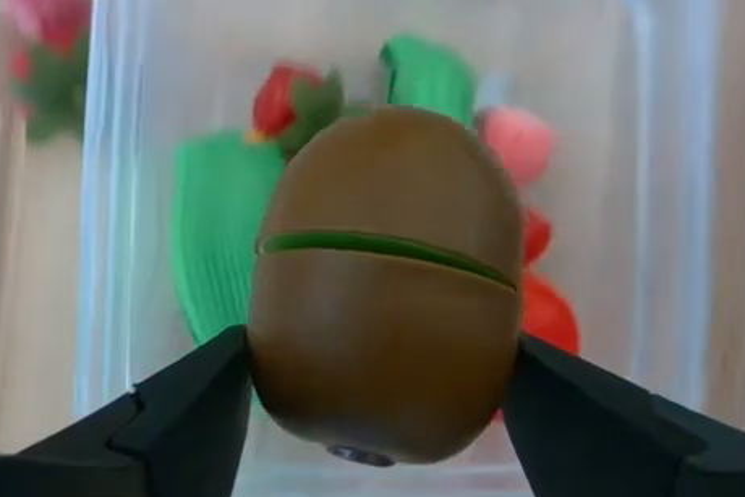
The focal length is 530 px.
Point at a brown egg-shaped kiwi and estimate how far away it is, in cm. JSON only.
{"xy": [384, 300], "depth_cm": 8.1}
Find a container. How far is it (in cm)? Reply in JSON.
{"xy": [598, 28], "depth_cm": 22.7}
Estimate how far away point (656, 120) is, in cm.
23.0
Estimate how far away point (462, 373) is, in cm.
8.3
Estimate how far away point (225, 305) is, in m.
0.158
